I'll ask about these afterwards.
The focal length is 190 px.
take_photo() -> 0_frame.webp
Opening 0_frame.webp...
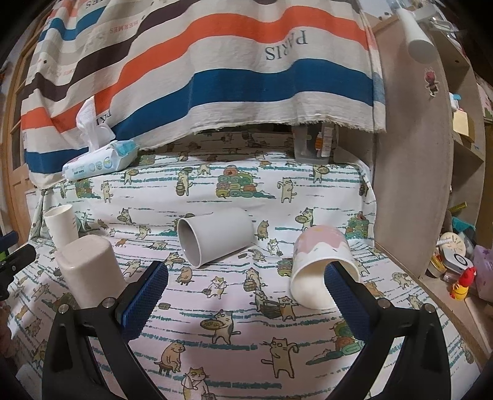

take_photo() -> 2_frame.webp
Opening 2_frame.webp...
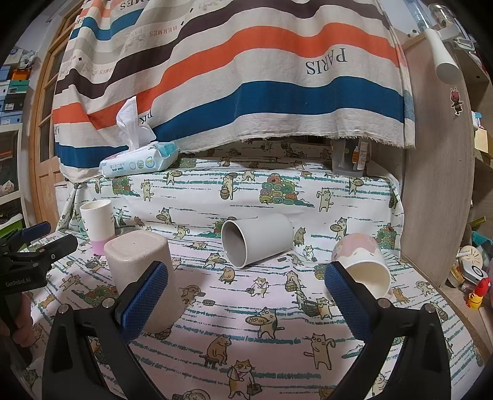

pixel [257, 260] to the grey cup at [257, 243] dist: 3.6 cm
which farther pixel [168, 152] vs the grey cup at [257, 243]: Pixel [168, 152]
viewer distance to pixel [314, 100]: 33.4 cm
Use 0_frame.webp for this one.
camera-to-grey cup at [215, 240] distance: 27.4 cm
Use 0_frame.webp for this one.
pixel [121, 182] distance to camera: 34.1 cm
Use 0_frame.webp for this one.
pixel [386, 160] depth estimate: 30.1 cm
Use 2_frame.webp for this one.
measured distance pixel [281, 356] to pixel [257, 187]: 29.6 cm
